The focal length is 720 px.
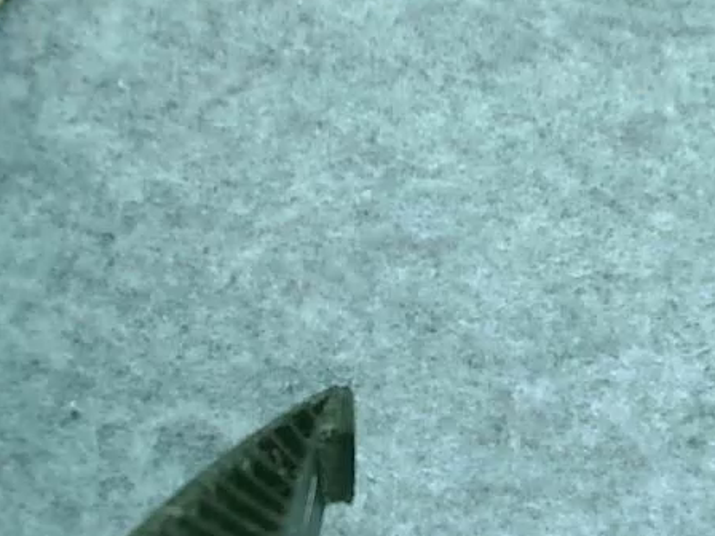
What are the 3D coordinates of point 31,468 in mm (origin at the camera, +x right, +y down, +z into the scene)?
(-63, 39, 144)

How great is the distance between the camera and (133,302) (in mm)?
150

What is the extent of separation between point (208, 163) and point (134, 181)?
0.015m

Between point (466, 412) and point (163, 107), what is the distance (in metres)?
0.091

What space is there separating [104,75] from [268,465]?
0.314ft

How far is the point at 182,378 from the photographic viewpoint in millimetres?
148

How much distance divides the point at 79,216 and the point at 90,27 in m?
0.042

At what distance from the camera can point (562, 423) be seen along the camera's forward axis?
0.148m

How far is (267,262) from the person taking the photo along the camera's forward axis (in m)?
0.153

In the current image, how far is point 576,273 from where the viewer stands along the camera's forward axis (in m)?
0.154

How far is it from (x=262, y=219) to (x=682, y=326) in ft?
0.307

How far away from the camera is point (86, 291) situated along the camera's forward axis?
15.1 cm

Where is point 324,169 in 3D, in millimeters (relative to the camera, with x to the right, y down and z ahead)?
(-7, -21, 157)

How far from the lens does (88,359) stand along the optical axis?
0.486 feet

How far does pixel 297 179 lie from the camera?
6.15 inches

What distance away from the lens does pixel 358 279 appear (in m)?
0.153

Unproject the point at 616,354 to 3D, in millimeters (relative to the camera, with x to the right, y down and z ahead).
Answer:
(56, 19, 151)

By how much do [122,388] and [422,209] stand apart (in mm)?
71
